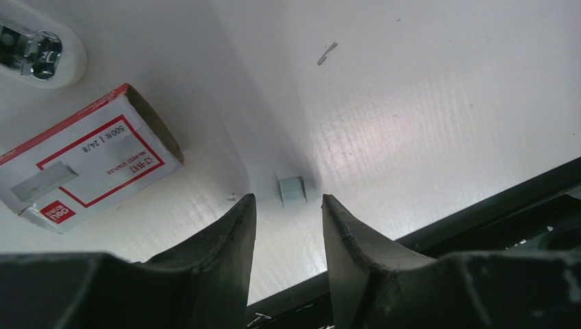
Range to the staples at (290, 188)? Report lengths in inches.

about 6in

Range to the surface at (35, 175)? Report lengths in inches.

about 5in

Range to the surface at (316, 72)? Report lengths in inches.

about 5in

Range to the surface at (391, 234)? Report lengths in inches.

about 7in

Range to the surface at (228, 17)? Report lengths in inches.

about 5in

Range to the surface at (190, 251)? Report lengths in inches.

about 3in

